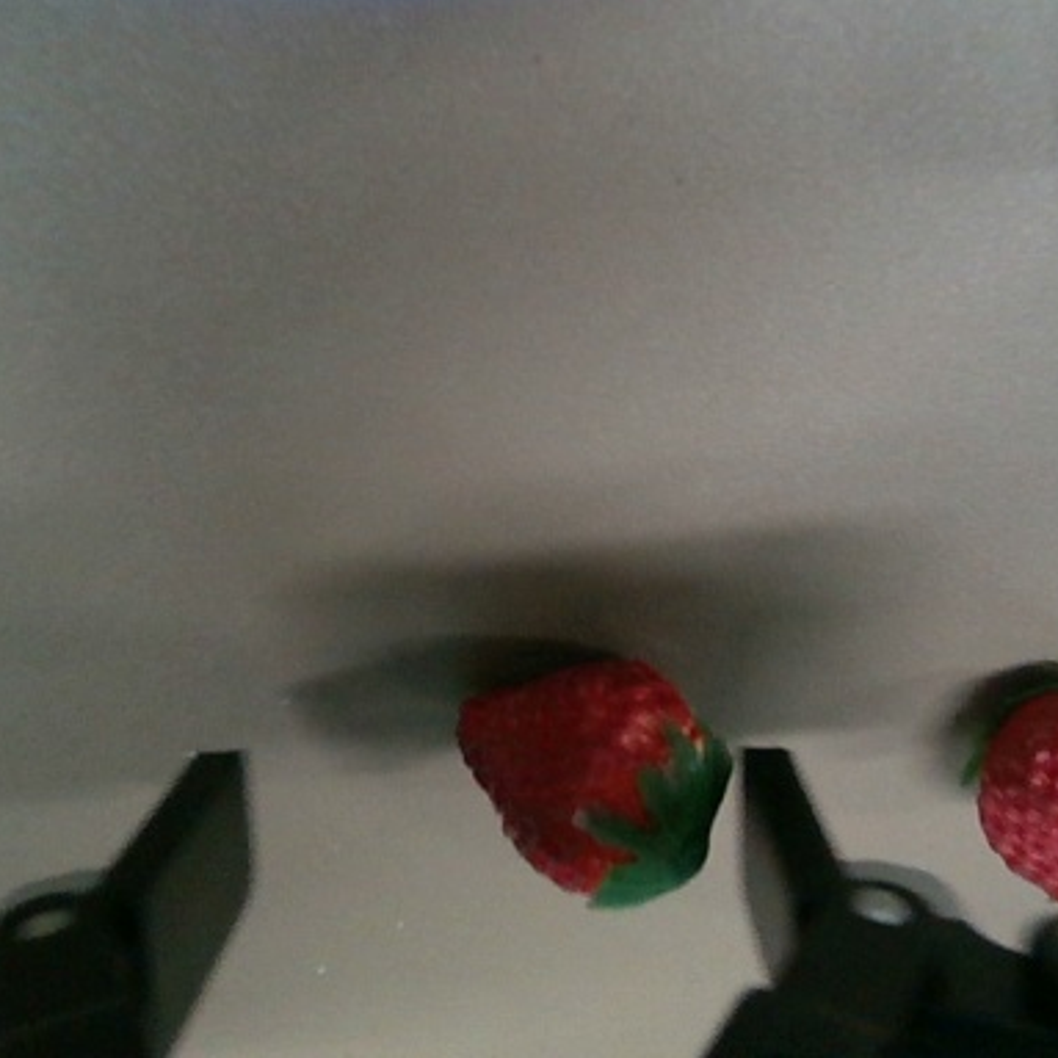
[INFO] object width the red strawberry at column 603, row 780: 3.1 cm
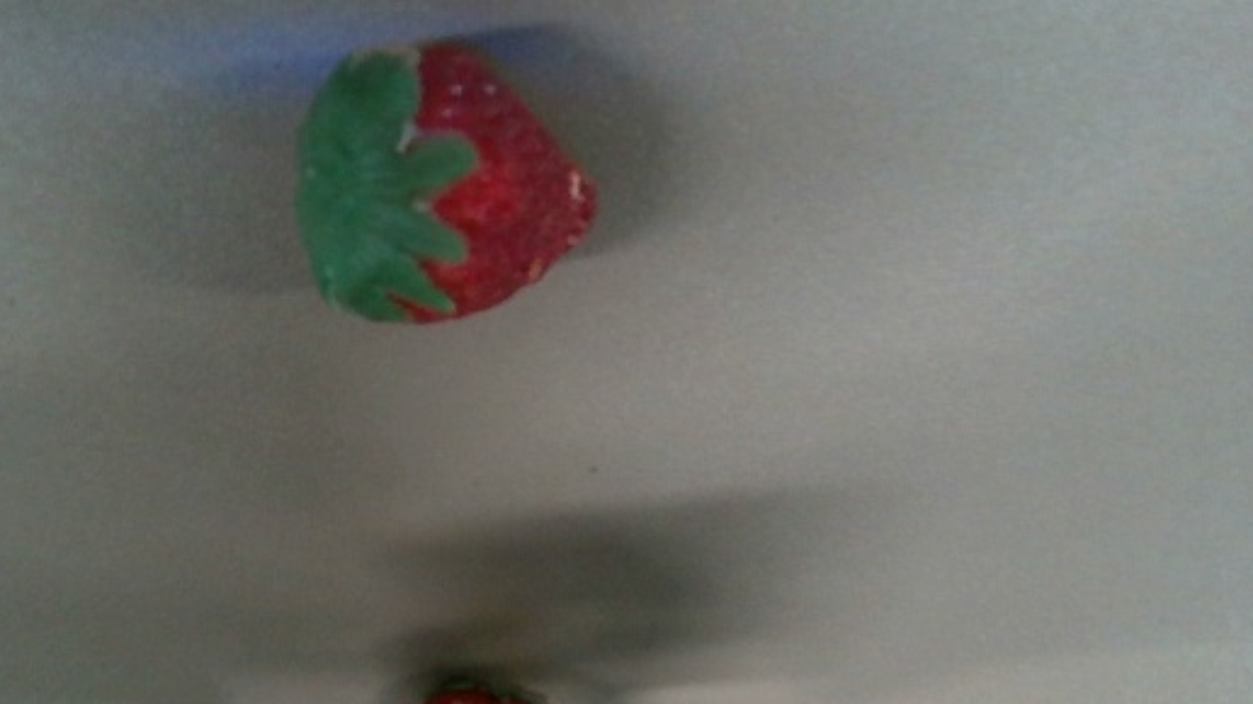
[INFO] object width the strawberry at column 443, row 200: 3.1 cm
